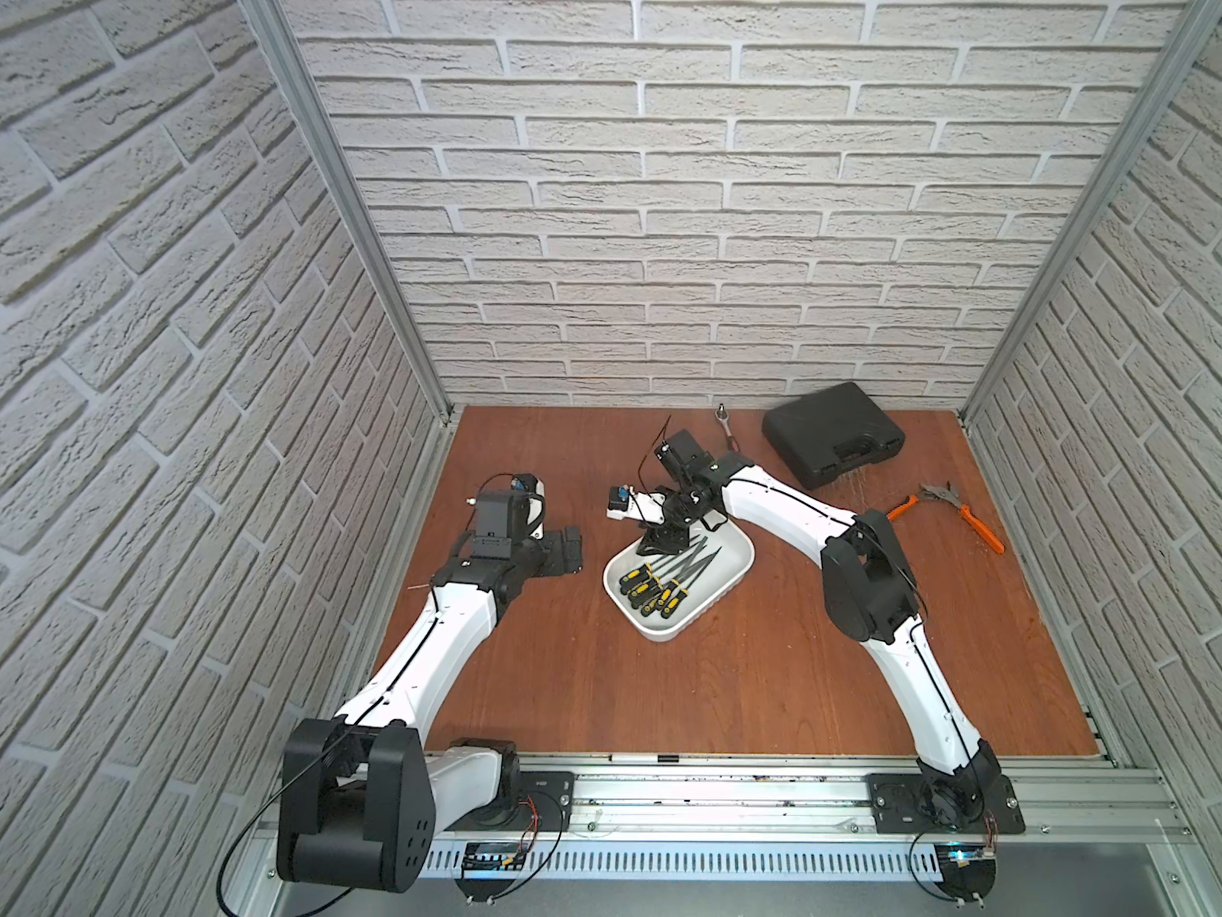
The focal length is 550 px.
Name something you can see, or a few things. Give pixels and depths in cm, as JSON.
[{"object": "aluminium base rail", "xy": [725, 824], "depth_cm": 75.2}, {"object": "black plastic tool case", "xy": [822, 437], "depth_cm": 113.9}]
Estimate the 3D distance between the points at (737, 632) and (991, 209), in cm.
82.0
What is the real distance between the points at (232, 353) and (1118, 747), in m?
1.357
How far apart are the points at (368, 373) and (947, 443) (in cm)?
114.8
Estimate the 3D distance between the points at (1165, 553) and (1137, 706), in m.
0.242
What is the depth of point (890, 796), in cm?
75.7
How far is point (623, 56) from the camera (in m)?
0.754
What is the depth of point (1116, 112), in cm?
80.9
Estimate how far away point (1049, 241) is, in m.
0.965
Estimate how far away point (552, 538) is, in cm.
77.6
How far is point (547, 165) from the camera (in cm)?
87.0
